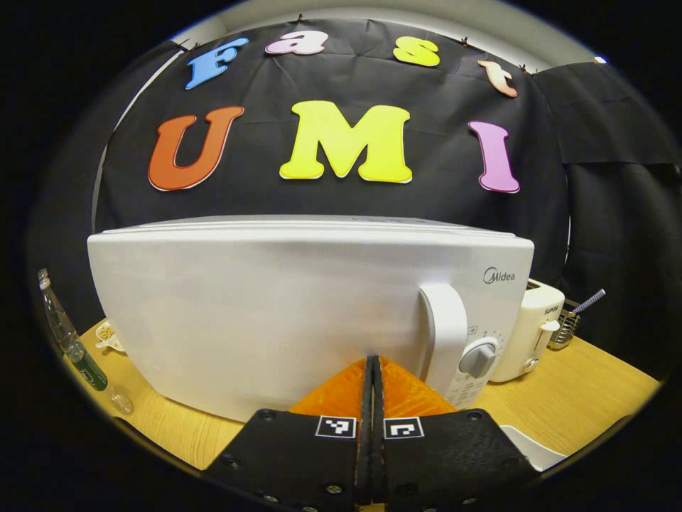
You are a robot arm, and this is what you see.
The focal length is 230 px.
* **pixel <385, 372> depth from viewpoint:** 11 centimeters
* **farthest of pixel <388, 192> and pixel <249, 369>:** pixel <388, 192>
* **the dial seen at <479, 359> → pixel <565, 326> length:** 31 centimeters
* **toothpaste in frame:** no
